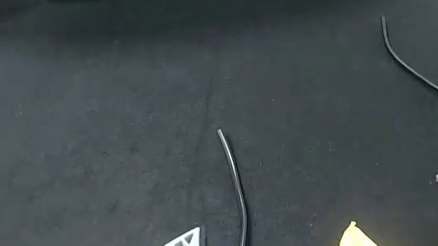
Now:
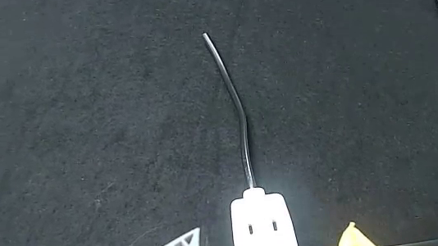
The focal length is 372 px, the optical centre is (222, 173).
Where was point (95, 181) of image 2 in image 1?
out of view
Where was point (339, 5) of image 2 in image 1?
[300, 64]
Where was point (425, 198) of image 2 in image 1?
[402, 230]
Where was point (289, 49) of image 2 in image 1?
[260, 109]
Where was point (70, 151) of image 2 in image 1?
[68, 228]
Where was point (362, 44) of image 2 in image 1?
[326, 96]
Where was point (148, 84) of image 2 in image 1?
[136, 157]
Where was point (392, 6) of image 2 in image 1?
[348, 59]
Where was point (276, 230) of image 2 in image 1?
moved
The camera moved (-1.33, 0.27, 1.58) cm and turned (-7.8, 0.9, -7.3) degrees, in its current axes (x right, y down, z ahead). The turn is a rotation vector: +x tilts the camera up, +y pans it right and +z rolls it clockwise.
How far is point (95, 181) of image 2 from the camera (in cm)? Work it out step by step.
Same point in image 1: out of view, so can't triangulate
Estimated depth ≈ 21.3 cm
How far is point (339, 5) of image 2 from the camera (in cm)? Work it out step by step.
Same point in image 1: (300, 64)
Lens distortion: small
Corrected for the turn = (300, 64) rotated by (7.8, -0.9, 7.3) degrees = (315, 18)
Shift in x = 315 - 339 = -24 px
Pixels from centre = 315 - 222 = 93 px
Depth = (focal length × move right - pixels from centre × move ahead) / shift = (372 × (-1.33) - 93 × 1.58) / (-24) = (-494.76 - 146.94) / (-24) = -641.7 / (-24) = 26.7 cm
